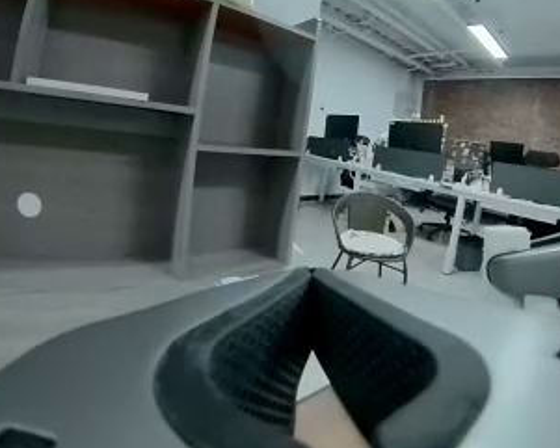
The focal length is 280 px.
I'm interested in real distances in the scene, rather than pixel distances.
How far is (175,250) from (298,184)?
0.301 metres

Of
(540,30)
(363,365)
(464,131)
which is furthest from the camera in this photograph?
(464,131)

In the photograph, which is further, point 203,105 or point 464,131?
point 464,131

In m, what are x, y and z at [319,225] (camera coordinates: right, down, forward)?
(0.451, 0.030, 3.305)

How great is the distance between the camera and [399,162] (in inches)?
100.02

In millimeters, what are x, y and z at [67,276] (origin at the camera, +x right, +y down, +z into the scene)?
(-398, 120, 490)

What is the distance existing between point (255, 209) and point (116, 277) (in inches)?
14.36

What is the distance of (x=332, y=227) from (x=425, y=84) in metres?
3.761

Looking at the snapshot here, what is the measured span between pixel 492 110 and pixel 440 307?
5548 millimetres

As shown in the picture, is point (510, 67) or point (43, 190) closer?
point (43, 190)

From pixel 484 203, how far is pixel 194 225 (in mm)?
2183

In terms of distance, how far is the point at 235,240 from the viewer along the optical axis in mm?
744

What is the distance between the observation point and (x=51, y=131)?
0.437 meters

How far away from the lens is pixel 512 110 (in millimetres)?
3561

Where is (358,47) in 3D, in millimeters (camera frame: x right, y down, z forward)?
(1263, -2793, 3773)

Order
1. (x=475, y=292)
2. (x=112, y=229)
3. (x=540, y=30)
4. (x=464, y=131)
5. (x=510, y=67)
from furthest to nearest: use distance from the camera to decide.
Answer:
(x=464, y=131)
(x=510, y=67)
(x=540, y=30)
(x=475, y=292)
(x=112, y=229)

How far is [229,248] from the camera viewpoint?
0.742 meters

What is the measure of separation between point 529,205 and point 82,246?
2.394 m

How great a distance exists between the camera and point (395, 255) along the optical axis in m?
1.586

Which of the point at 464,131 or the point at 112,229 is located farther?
the point at 464,131

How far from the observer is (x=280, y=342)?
10.1cm

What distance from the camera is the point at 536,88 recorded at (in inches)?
123.52

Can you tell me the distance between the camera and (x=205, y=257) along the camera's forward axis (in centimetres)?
68.7
